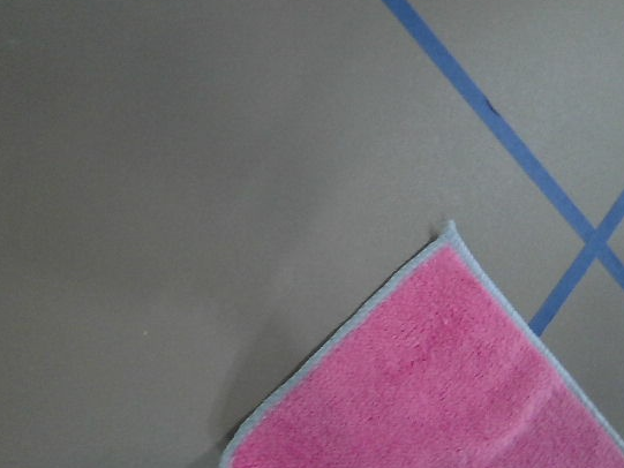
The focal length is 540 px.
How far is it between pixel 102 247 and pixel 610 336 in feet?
0.882

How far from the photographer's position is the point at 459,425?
26.6 cm

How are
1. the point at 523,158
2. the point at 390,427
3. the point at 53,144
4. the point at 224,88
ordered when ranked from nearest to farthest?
the point at 53,144 → the point at 224,88 → the point at 390,427 → the point at 523,158

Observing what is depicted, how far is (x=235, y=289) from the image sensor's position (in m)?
0.232

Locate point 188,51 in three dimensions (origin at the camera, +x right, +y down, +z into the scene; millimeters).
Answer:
(-52, -77, 227)

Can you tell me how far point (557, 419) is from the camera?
11.20 inches

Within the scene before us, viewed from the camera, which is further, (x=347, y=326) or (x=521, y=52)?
(x=521, y=52)

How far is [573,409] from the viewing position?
0.943 feet

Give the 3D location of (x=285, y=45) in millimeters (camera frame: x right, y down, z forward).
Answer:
(-12, -84, 240)

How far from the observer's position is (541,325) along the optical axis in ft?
0.926

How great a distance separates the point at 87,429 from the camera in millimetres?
212

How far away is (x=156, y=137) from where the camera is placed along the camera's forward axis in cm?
22.3

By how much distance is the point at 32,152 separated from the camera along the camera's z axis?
20.8 cm

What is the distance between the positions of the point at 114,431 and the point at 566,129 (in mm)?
267

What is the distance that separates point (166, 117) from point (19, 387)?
4.80 inches

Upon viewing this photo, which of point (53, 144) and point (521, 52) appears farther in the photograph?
point (521, 52)

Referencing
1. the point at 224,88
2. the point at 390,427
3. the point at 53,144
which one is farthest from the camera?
the point at 390,427

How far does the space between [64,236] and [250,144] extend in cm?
8.5

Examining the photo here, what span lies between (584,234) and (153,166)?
0.745ft

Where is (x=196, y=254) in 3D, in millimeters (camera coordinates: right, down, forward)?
(-49, 9, 227)

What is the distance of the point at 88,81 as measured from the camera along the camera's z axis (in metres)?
0.215

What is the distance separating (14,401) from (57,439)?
0.022 meters

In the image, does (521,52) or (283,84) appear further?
(521,52)
